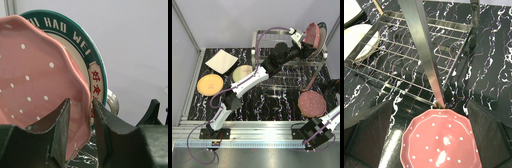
how far sideways is the pink dotted plate at 439,147 from the tool tip Right by 0.024 m
how far do the fingers have to go forward to get to the pink dotted plate at 439,147 ~0.020 m
